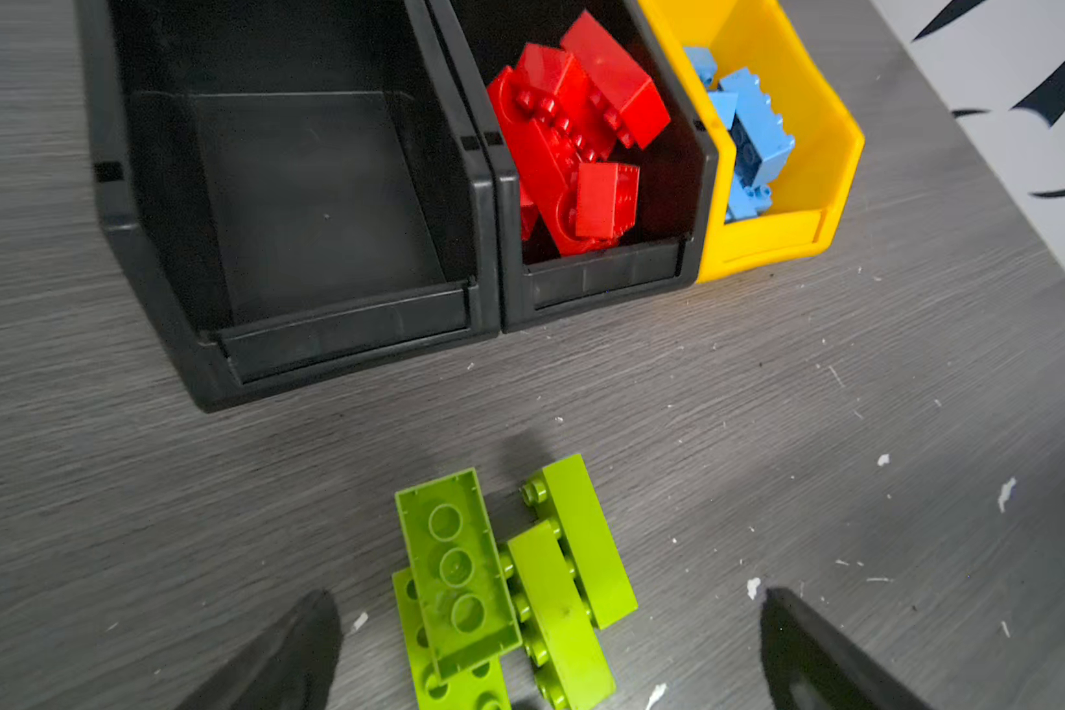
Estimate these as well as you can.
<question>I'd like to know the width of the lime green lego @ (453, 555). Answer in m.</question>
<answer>0.032 metres.</answer>
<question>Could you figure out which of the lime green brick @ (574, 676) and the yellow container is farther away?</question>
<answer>The yellow container.</answer>
